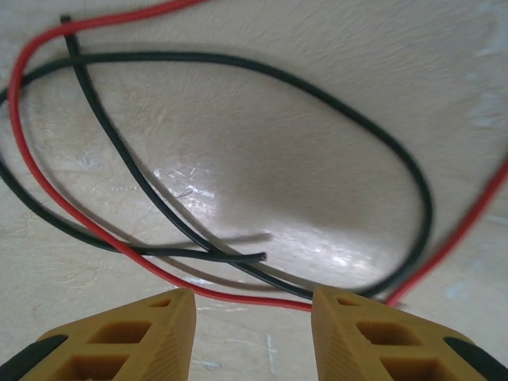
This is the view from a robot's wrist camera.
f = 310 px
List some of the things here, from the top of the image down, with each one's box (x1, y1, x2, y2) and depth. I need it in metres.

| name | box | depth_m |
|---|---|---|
| red wire | [8, 0, 311, 311] | 0.112 |
| black wire | [0, 52, 433, 298] | 0.113 |
| red wire | [387, 156, 508, 306] | 0.101 |

